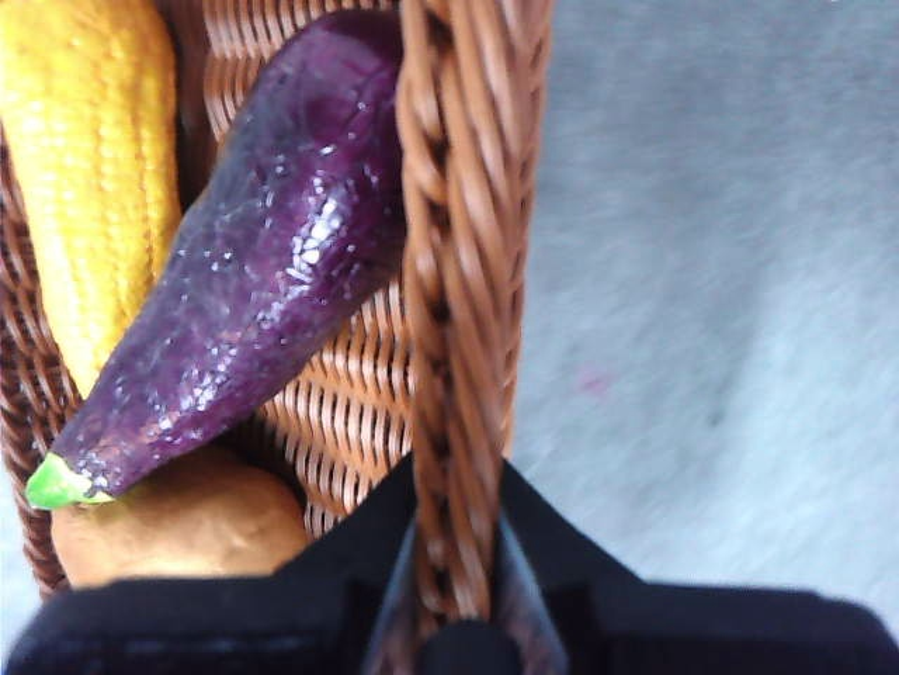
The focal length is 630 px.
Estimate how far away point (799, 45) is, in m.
0.17
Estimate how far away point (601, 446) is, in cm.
21.2
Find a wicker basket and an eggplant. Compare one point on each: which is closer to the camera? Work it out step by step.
Wicker basket: at (438, 336), depth ≈ 9.4 cm
Eggplant: at (291, 235), depth ≈ 11.8 cm
Depths: 9.4 < 11.8
Closer: wicker basket
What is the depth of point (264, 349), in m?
0.13
